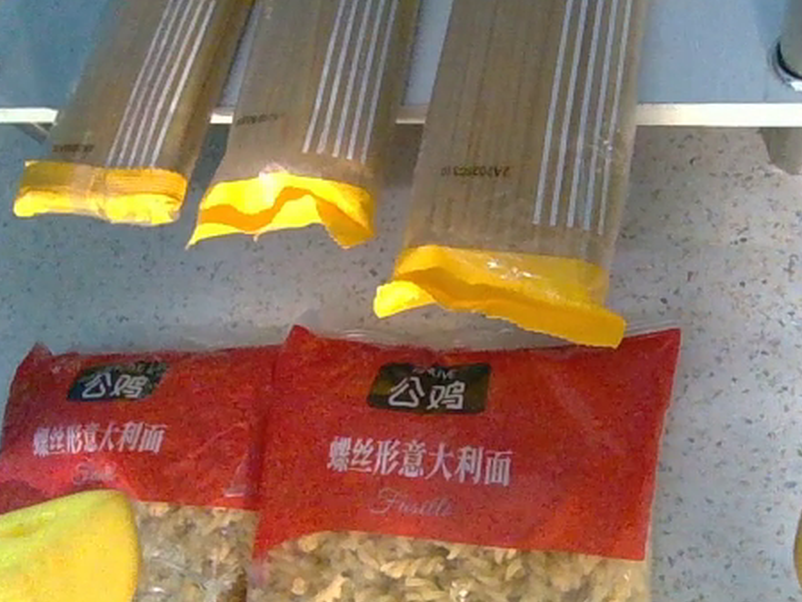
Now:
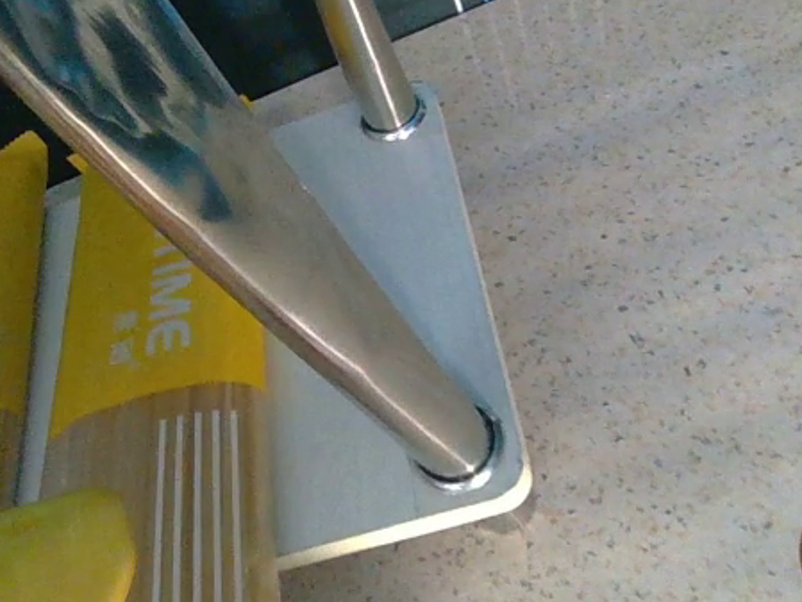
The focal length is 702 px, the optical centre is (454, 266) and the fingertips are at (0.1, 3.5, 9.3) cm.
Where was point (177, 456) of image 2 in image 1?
out of view
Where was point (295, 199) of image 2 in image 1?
out of view
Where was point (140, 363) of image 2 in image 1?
out of view
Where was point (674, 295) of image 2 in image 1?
out of view
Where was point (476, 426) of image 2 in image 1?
out of view
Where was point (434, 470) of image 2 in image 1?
[792, 66]
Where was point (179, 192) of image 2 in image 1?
out of view
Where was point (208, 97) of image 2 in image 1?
out of view
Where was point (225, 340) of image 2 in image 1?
out of view
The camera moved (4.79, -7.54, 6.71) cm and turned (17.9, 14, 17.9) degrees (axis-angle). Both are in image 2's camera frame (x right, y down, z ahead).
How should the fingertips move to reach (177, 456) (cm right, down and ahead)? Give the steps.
In image 1: out of view, so can't triangulate
Depth by eye ≈ 21.5 cm
Right of the camera = (x - centre x) * depth / focal length = (177 - 454) * 21.5 / 702 = -8.5 cm
Down from the camera = (y - centre y) * depth / focal length = (456 - 266) * 21.5 / 702 = 5.8 cm
From the fingertips = (right, down, depth) - fingertips = (-8.5, 5.8, 21.5) - (0.1, 3.5, 9.3) = (-8.6, 2.3, 12.2) cm
Between the fingers? no
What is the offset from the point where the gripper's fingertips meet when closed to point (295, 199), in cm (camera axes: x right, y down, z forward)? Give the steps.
In image 1: out of view, so can't triangulate
Depth by eye ≈ 12.9 cm
Right of the camera = (x - centre x) * depth / focal length = (295 - 454) * 12.9 / 702 = -2.9 cm
Down from the camera = (y - centre y) * depth / focal length = (199 - 266) * 12.9 / 702 = -1.2 cm
From the fingertips = (right, down, depth) - fingertips = (-2.9, -1.2, 12.9) - (0.1, 3.5, 9.3) = (-3.0, -4.7, 3.6) cm
Between the fingers? no
